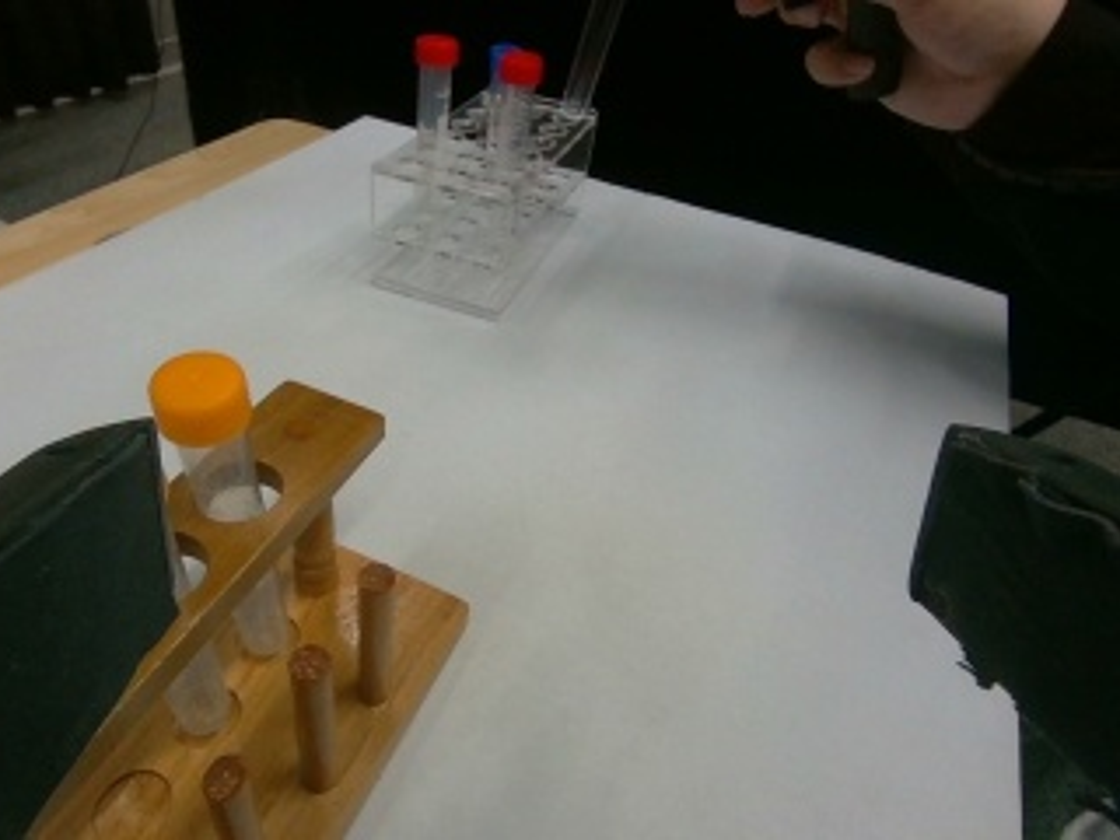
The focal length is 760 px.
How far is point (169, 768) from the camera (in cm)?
21.0
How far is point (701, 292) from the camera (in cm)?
46.4
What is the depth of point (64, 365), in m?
0.366
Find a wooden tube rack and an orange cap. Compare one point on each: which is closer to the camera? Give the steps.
Wooden tube rack: at (131, 796), depth ≈ 20.4 cm
Orange cap: at (197, 383), depth ≈ 16.6 cm
Compare the depths: 16.6 < 20.4
Closer to the camera: orange cap
